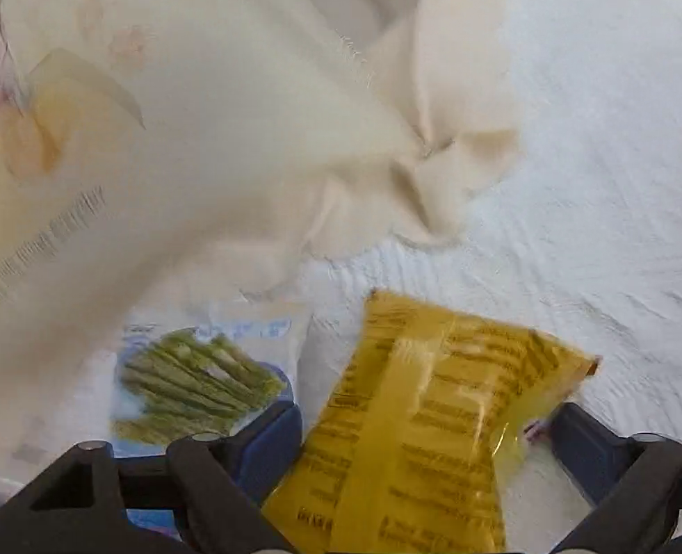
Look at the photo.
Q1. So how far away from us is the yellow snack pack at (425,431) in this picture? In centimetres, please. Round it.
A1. 12cm

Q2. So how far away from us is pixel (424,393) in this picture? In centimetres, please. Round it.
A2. 12cm

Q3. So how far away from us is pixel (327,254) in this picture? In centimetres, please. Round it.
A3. 20cm

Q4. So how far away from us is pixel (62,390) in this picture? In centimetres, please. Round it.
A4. 22cm

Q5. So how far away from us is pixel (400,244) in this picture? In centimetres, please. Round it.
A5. 19cm

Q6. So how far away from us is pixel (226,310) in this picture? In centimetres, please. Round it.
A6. 20cm

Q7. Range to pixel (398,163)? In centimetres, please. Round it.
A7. 20cm

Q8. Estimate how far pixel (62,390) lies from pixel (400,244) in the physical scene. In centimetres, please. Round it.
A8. 18cm

